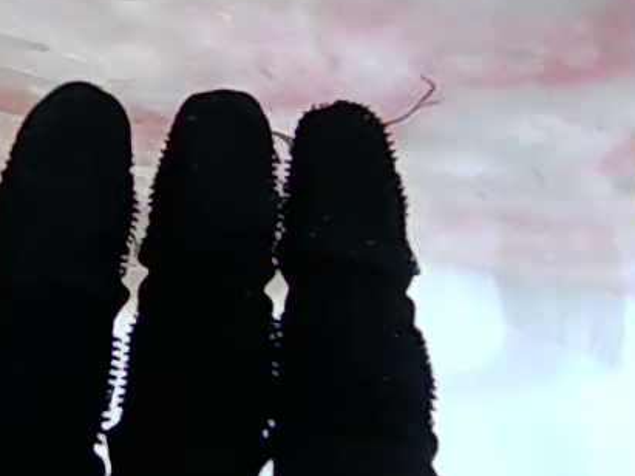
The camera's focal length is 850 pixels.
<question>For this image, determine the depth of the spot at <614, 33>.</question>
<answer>about 11.0 inches</answer>
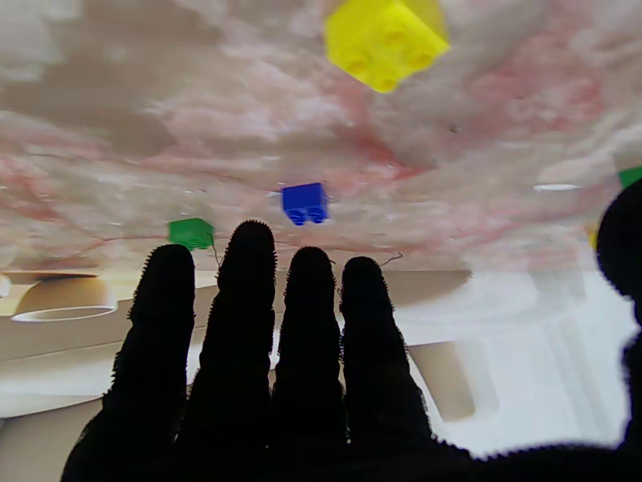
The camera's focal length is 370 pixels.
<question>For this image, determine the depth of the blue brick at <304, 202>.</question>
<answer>about 11.1 inches</answer>
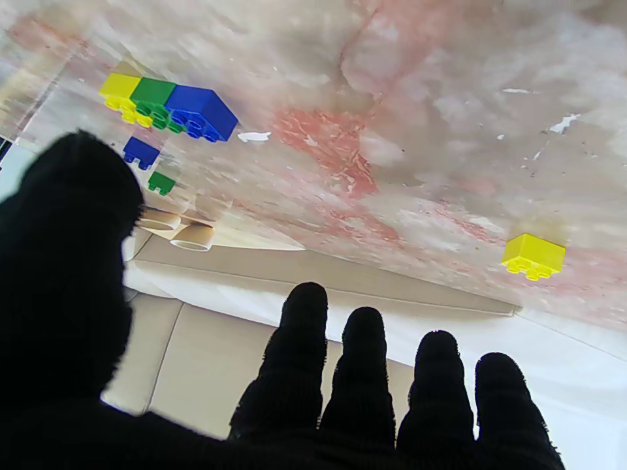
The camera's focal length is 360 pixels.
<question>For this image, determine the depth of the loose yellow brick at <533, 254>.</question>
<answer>about 9.7 inches</answer>
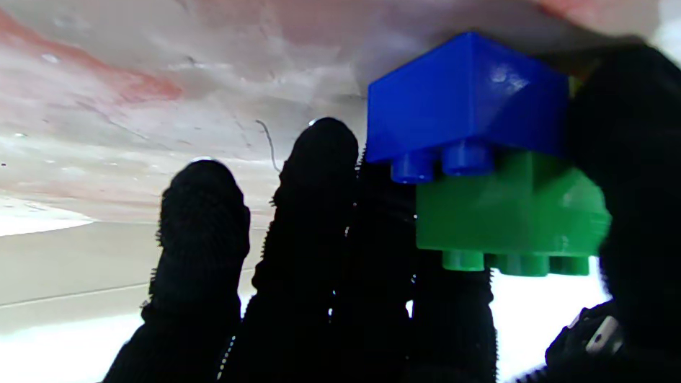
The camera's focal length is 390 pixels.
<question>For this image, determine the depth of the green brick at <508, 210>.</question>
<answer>about 2.9 inches</answer>
